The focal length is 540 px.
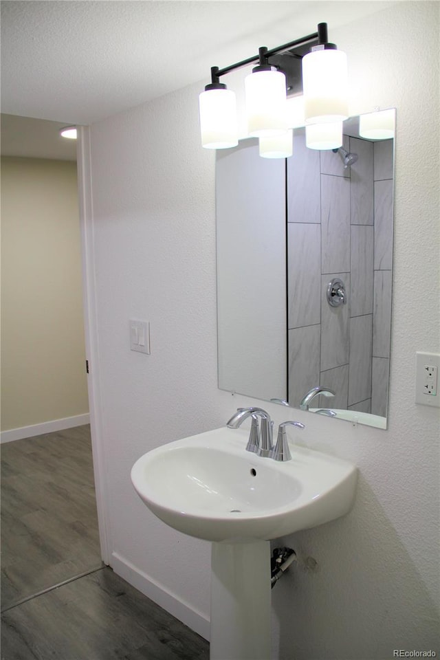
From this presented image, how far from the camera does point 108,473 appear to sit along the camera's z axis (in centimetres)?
262

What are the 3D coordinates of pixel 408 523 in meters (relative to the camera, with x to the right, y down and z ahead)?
(0.50, 0.51, 1.44)

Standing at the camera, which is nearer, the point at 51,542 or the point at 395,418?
the point at 395,418

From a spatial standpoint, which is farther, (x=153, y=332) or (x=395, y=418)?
(x=153, y=332)

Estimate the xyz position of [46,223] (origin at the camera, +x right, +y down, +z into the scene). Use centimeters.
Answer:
(-140, -86, 439)

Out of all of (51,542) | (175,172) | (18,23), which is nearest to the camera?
(18,23)

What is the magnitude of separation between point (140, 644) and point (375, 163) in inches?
75.8

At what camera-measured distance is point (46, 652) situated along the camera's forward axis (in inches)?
81.0

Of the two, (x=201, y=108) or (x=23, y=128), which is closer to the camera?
(x=201, y=108)

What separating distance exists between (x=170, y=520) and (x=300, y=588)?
61cm

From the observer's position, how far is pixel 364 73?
1423 mm

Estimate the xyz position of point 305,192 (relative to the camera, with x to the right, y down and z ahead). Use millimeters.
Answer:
(256, -413, 1627)

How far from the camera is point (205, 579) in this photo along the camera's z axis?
214 cm

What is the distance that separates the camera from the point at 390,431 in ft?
4.76

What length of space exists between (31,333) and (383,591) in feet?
11.7

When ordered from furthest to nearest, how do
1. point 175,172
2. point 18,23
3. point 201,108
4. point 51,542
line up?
point 51,542 → point 175,172 → point 201,108 → point 18,23

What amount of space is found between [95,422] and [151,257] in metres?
0.91

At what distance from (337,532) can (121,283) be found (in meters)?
1.37

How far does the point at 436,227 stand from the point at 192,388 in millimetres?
1113

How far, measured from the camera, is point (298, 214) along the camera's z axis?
5.44ft

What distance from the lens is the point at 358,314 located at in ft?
4.96

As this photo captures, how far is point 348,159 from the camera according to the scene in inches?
59.1

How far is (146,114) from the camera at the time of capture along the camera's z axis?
2.13 metres
